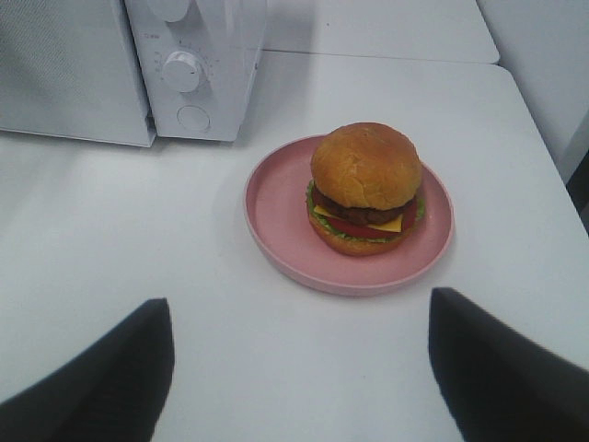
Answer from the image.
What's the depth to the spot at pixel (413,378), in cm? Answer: Close to 36.5 cm.
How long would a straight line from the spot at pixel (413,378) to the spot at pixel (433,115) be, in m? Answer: It comes to 0.365 m.
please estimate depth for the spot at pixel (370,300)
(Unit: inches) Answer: Maybe 16.3 in.
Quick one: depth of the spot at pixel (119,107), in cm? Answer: The spot at pixel (119,107) sits about 50.8 cm away.
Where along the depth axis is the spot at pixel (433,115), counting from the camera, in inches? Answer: 24.1 in or so.
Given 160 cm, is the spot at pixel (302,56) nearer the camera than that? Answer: Yes.
